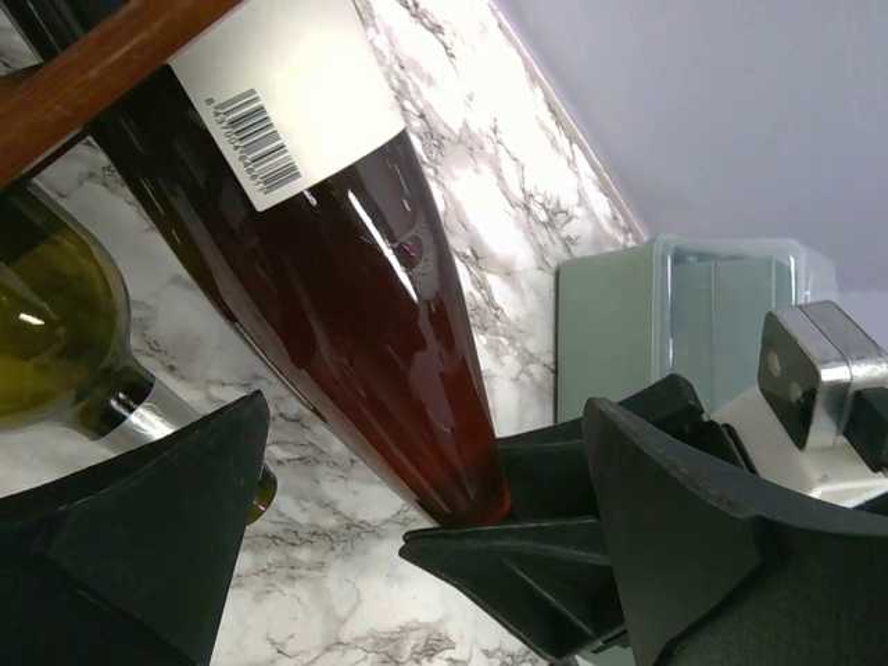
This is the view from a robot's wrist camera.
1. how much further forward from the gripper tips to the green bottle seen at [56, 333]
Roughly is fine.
2 cm
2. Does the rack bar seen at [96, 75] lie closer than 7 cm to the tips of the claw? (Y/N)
N
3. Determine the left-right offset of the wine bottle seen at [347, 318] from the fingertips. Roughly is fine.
Left by 2 cm
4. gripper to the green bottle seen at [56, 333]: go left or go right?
Left
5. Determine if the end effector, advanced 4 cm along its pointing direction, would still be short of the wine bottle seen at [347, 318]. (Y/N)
N
